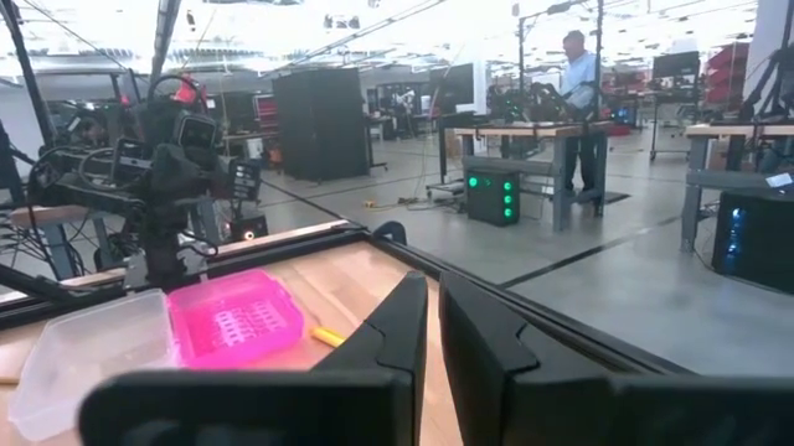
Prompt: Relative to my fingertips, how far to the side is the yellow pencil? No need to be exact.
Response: Left 0.10 m.

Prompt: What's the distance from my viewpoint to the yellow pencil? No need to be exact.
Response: 0.46 m.

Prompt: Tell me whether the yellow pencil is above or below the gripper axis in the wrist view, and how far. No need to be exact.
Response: Down 0.23 m.

